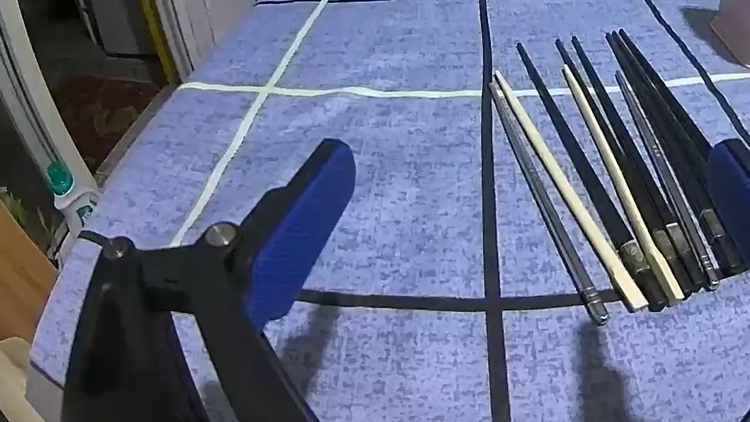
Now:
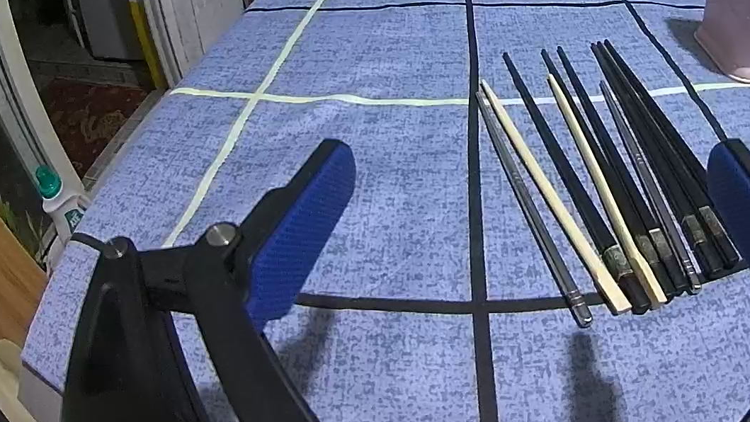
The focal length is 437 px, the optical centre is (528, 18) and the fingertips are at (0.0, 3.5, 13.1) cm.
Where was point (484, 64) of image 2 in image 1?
[498, 54]
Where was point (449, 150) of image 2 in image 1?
[462, 142]
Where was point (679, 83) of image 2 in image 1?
[696, 74]
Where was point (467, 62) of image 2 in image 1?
[481, 53]
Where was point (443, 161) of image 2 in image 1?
[457, 153]
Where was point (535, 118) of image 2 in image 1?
[550, 109]
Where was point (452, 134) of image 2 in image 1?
[465, 126]
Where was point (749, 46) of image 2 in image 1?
out of view
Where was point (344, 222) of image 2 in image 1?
[355, 217]
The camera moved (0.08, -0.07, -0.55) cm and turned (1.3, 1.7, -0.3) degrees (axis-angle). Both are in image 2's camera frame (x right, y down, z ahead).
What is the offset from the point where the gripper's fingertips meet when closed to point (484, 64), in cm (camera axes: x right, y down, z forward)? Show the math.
Match in image 1: (498, 54)
Lens distortion: small
Without the rotation = (498, 54) rotated by (-1.3, -1.7, 0.3) degrees = (485, 64)
Parallax in x = 485 - 484 = 1 px, too small to triangulate
Estimated depth ≈ 34.3 cm
Right of the camera = (x - centre x) × depth / focal length = (484 - 528) × 34.3 / 437 = -3.5 cm
Down from the camera = (y - centre y) × depth / focal length = (64 - 18) × 34.3 / 437 = 3.6 cm
From the fingertips = (right, down, depth) - fingertips = (-3.5, 3.6, 34.3) - (0.0, 3.5, 13.1) = (-3.5, 0.1, 21.2) cm
Would closing now pinch that exact spot? no
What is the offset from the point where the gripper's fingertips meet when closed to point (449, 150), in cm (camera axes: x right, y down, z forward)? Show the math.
Match in image 1: (462, 142)
Lens distortion: small
Without the rotation = (462, 142) rotated by (-1.3, -1.7, 0.3) degrees = (447, 153)
Parallax in y = 153 - 150 = 3 px, too small to triangulate
Estimated depth ≈ 24.9 cm
Right of the camera ≈ -4.7 cm
Down from the camera ≈ 7.9 cm
From the fingertips = (right, down, depth) - fingertips = (-4.7, 7.9, 24.9) - (0.0, 3.5, 13.1) = (-4.7, 4.4, 11.8) cm
Would closing now pinch that exact spot? no
